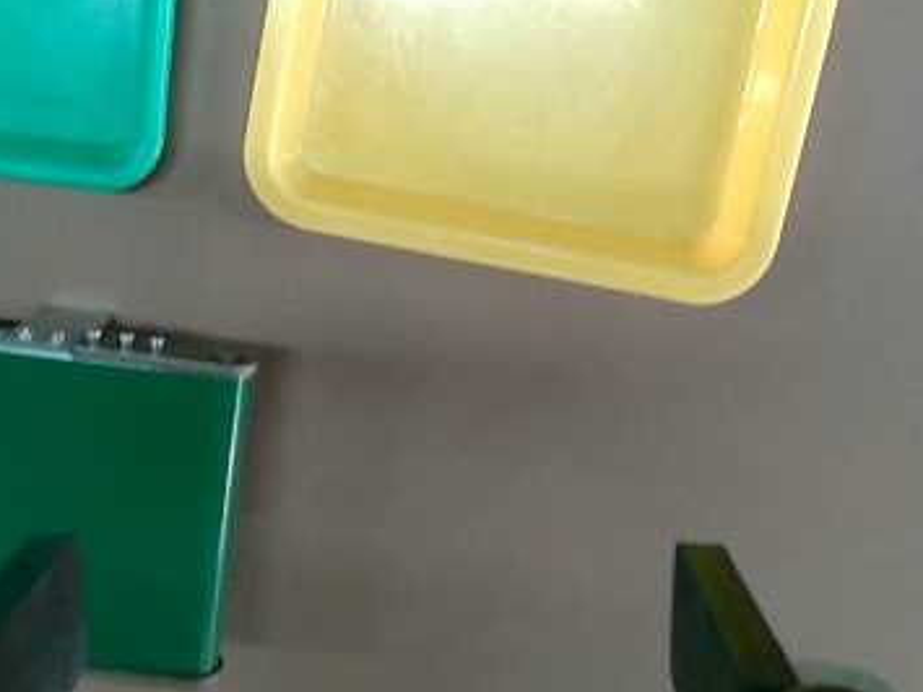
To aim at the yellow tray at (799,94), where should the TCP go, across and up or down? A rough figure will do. 18 centimeters right, 7 centimeters up
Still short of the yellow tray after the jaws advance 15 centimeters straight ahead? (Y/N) Y
